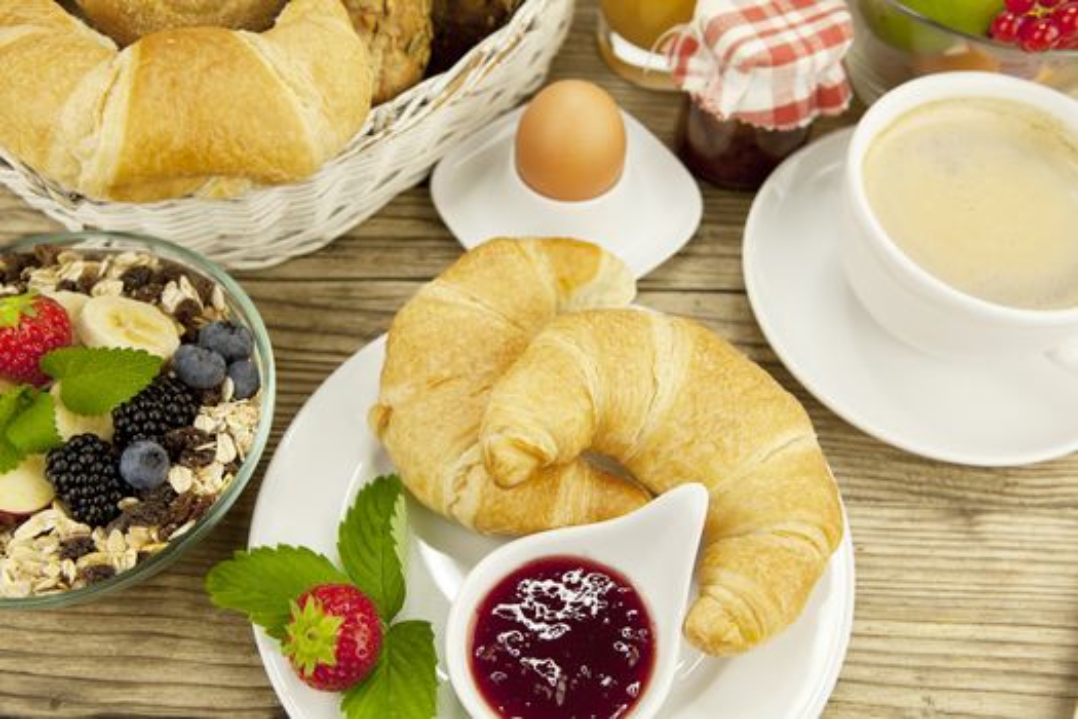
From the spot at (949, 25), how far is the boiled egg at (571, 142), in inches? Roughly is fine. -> My estimate is 6 in.
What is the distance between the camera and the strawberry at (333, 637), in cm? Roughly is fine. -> 57 cm, roughly.
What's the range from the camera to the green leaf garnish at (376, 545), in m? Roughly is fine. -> It's roughly 0.61 m from the lens.
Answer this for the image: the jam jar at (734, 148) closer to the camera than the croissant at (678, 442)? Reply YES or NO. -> NO
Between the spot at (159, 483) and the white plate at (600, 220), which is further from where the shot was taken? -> The more distant is the white plate at (600, 220).
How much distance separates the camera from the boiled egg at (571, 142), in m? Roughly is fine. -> Its depth is about 0.69 m.
